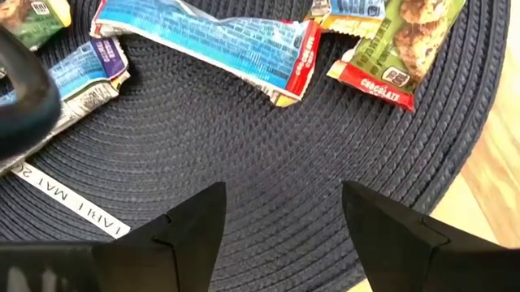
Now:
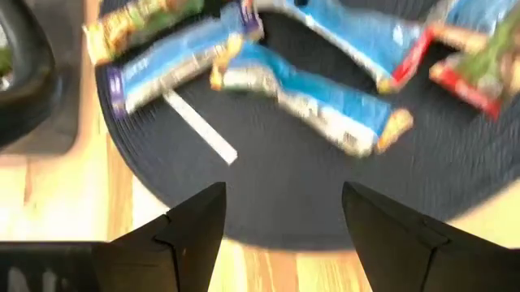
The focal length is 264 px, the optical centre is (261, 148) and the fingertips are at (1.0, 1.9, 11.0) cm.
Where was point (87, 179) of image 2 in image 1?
out of view
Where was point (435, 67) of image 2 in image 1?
[334, 66]
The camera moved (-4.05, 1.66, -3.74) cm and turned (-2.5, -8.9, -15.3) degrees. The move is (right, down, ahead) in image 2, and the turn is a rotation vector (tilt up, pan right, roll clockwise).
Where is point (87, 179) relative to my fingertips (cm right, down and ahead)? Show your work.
In image 1: out of view, so can't triangulate
Estimated depth ~ 23.4 cm
Right of the camera ~ -15.7 cm
Down from the camera ~ 2.8 cm
Offset = (right, down, depth) - fingertips = (-15.7, 2.8, 23.4) - (1.0, 1.9, 11.0) = (-16.7, 0.9, 12.4) cm
Between the fingers? no
